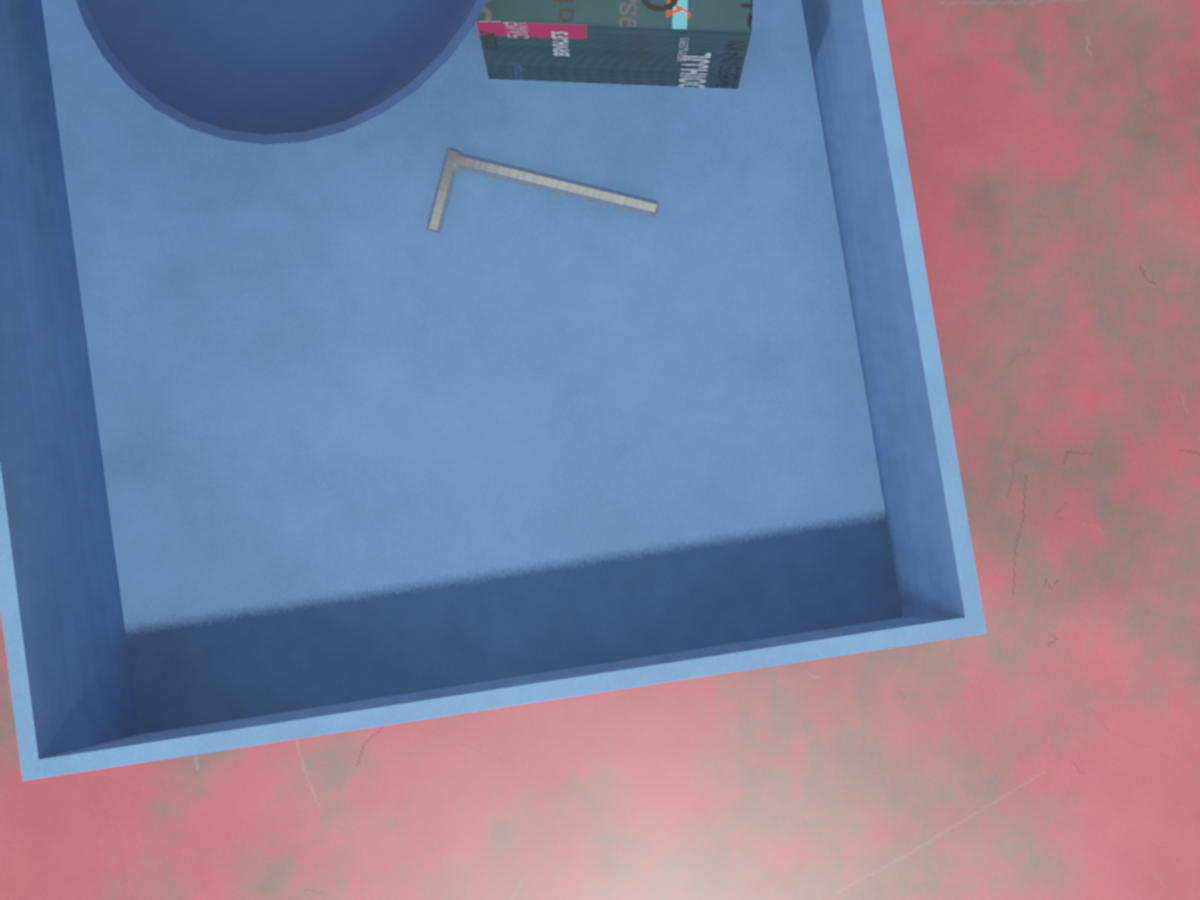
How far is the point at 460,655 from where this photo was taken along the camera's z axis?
2.176 feet

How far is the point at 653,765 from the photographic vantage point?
663 mm

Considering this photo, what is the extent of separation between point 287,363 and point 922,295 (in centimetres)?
22.3

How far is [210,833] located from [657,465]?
18.8cm

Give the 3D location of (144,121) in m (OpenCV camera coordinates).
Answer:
(-0.151, -0.109, 0.678)

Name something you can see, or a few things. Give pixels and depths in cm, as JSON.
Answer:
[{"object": "hex key", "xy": [528, 180], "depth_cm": 67.1}]

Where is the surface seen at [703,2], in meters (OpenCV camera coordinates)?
(0.031, -0.134, 0.611)

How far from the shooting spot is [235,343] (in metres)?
0.672

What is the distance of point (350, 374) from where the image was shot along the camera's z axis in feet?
2.201

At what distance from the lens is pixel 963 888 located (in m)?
0.659

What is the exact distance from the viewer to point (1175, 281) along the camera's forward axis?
26.58 inches

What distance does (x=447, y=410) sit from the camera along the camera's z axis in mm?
670

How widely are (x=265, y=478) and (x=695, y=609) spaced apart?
0.147 m

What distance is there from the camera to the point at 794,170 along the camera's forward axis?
0.676 meters

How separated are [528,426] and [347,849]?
149 millimetres
